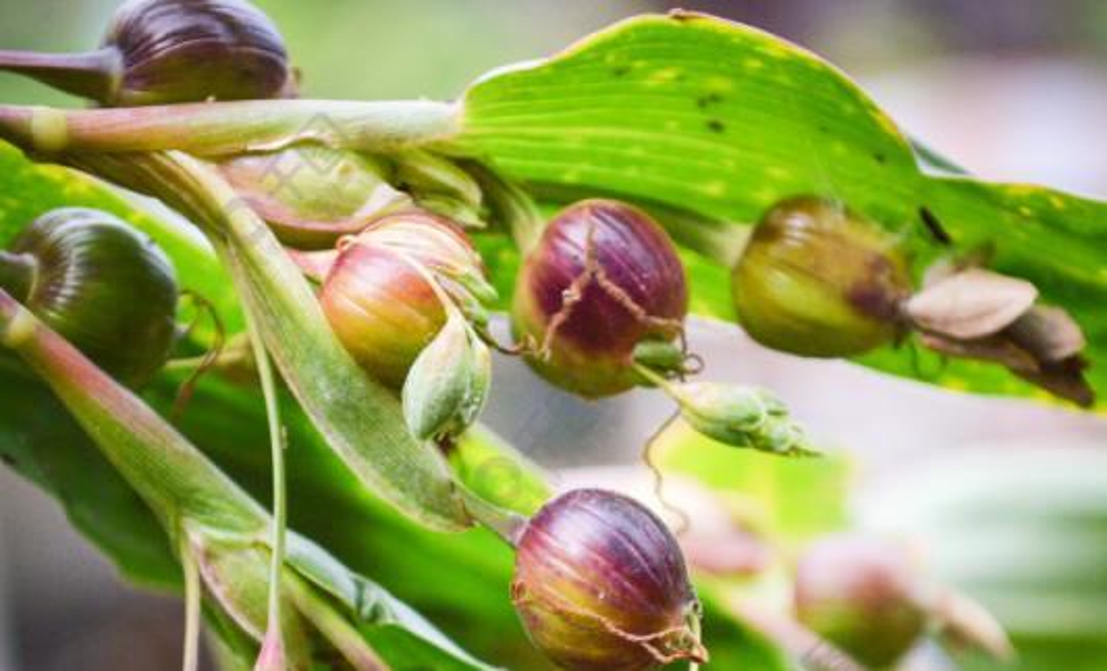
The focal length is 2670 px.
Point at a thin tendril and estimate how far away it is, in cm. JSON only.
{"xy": [275, 470], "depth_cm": 13.4}
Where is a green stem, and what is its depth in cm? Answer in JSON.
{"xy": [298, 339], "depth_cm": 13.4}
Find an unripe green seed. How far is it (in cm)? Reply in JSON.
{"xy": [819, 281], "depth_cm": 14.8}
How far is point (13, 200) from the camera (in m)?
0.153
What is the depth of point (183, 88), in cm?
14.2
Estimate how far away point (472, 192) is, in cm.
14.5
